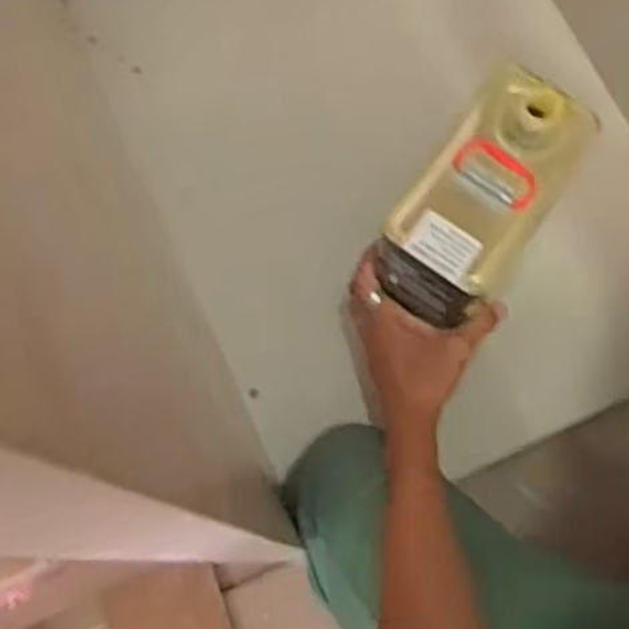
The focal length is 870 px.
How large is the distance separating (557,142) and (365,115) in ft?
1.609

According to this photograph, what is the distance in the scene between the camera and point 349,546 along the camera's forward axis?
65.6 centimetres

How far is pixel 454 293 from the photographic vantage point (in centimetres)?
61.1

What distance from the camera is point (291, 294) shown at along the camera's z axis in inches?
42.92

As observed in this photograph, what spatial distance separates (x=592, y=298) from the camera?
2.726ft

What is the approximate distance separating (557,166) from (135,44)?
0.535 meters

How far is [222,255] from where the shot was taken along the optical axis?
1.066 m

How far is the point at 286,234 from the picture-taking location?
1090 mm

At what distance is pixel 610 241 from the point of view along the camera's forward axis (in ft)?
2.730

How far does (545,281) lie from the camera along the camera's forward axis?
2.680ft

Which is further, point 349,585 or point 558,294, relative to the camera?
point 558,294

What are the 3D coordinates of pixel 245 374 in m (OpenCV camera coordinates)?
(-0.085, 0.073, 1.061)

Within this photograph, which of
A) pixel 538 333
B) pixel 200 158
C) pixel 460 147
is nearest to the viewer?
pixel 460 147

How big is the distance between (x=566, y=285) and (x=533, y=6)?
1.144 ft

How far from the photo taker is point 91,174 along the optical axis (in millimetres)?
760

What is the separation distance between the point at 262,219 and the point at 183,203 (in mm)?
103

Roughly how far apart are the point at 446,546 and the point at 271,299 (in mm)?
553

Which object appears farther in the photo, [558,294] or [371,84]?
[371,84]

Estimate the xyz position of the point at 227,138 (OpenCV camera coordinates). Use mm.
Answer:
(-103, -210, 1046)

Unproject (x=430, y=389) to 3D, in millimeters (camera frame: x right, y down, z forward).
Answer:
(89, 57, 661)

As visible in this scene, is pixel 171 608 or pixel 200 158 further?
pixel 200 158

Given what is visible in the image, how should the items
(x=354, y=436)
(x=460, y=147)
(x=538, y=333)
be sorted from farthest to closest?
1. (x=538, y=333)
2. (x=354, y=436)
3. (x=460, y=147)

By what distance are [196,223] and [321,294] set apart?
177 millimetres
